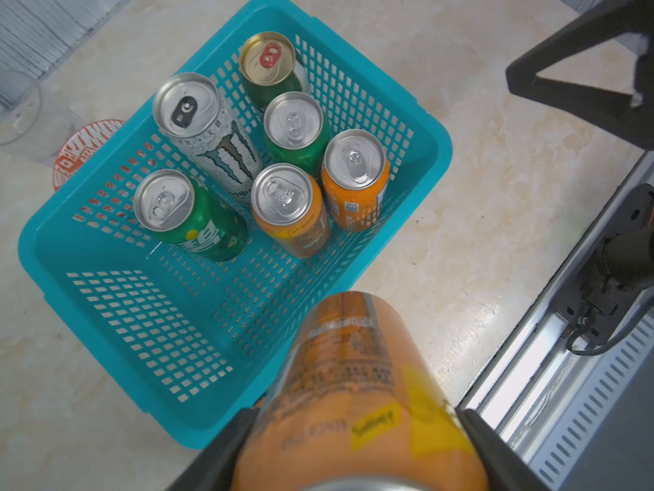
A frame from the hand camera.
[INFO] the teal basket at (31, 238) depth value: 27.0 centimetres.
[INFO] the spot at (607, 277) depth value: 29.9 centimetres.
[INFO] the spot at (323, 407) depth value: 6.4 centimetres.
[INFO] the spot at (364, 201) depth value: 25.3 centimetres.
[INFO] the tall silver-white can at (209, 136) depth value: 23.2 centimetres.
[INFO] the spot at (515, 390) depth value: 30.1 centimetres.
